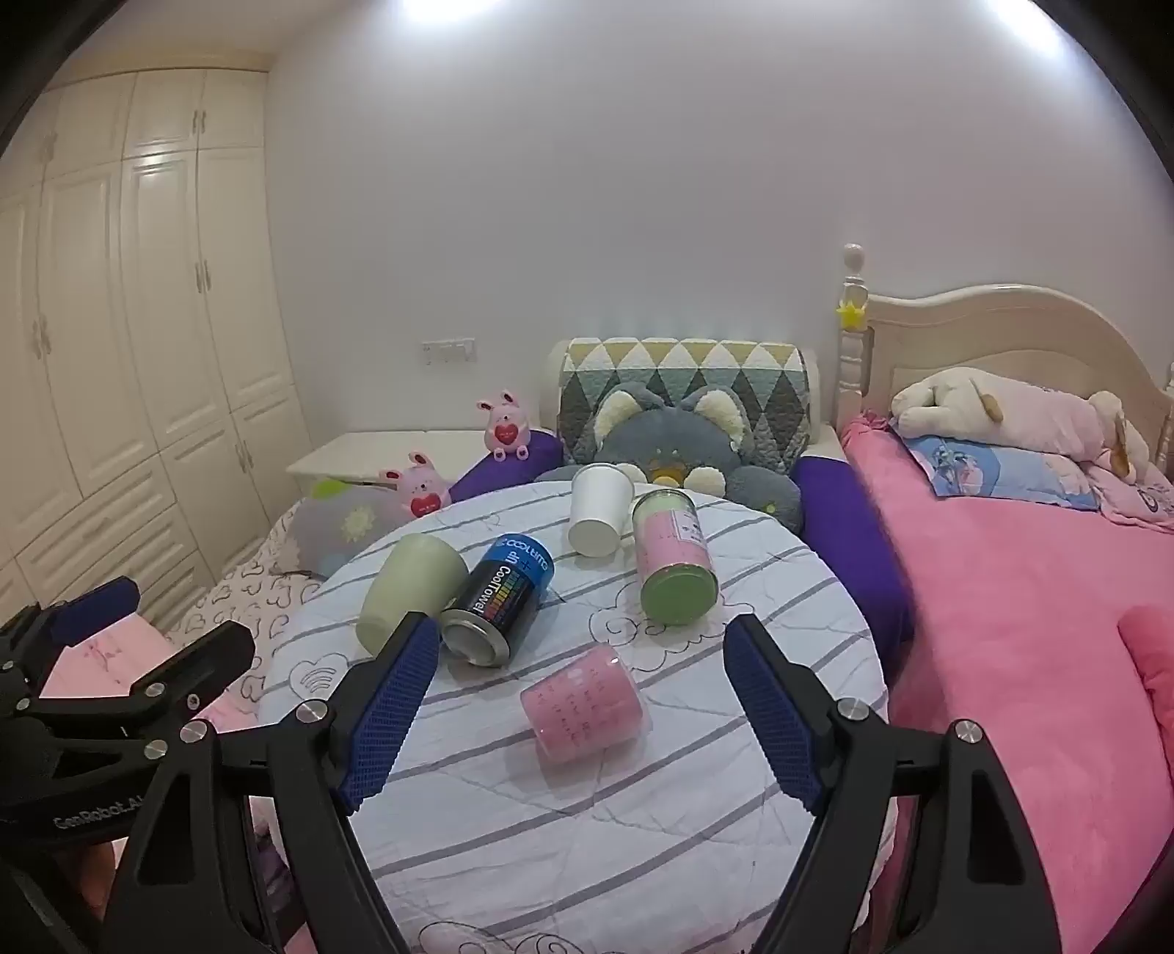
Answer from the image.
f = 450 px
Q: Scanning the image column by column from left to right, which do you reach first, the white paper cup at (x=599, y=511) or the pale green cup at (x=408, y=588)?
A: the pale green cup
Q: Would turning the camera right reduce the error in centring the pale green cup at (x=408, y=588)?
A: no
